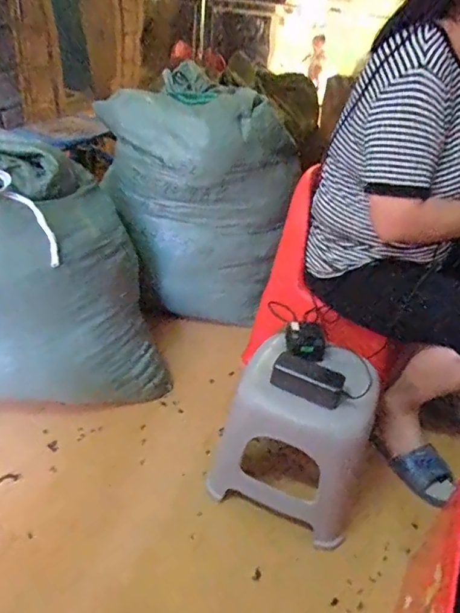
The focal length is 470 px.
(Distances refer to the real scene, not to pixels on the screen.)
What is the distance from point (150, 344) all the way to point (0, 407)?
41.1 cm

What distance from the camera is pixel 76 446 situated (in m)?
1.15

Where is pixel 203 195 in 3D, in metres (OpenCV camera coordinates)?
(-0.076, -0.322, 1.363)

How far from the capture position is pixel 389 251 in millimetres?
1056

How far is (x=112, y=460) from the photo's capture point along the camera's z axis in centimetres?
112.4

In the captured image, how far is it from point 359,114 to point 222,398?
824mm

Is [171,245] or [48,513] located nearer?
[48,513]

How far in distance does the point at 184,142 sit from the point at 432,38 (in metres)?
0.67

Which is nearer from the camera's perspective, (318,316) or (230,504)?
(230,504)

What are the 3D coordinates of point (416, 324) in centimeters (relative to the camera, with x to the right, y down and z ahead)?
(44.3, 4.4, 111.8)

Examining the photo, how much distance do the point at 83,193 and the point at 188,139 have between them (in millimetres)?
324

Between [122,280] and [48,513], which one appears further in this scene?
[122,280]

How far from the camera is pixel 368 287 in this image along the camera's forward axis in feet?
3.75

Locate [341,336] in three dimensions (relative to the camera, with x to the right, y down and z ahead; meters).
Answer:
(0.279, 0.076, 1.173)

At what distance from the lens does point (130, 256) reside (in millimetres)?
1234

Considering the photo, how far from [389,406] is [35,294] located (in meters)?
0.90

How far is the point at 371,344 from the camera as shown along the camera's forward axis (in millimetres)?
1142

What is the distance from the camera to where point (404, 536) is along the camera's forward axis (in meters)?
1.06

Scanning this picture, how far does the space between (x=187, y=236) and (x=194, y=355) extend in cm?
36.2

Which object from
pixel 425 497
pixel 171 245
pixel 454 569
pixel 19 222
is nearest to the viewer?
pixel 454 569

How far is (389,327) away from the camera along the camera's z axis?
3.748ft

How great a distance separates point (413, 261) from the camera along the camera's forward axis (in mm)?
1086

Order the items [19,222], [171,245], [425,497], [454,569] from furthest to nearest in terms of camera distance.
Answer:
[171,245] > [425,497] > [19,222] > [454,569]
